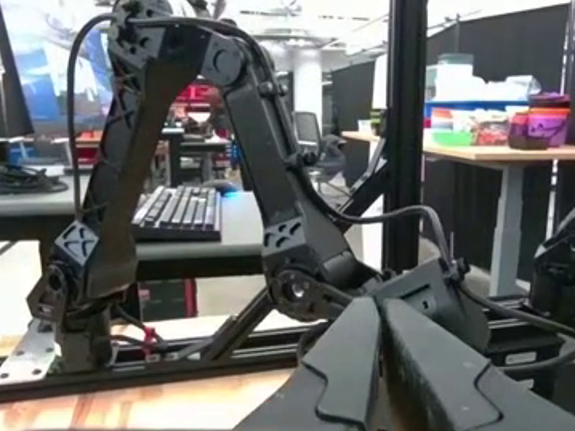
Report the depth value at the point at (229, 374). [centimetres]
Seen from the camera, the point at (229, 374) lies at a depth of 58.4 cm.
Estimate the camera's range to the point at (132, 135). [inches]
The depth of the point at (132, 135) is 18.8 in.
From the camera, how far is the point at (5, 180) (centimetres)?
Relative to the camera, the point at (5, 180) sits at a depth of 94.4 cm.
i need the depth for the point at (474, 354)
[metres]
The estimated depth of the point at (474, 354) from the camera is 0.075 m.
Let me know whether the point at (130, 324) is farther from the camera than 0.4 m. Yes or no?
Yes.
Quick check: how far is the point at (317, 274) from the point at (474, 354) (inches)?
Between the point at (317, 274) and the point at (474, 354), the distance is 12.6 in.
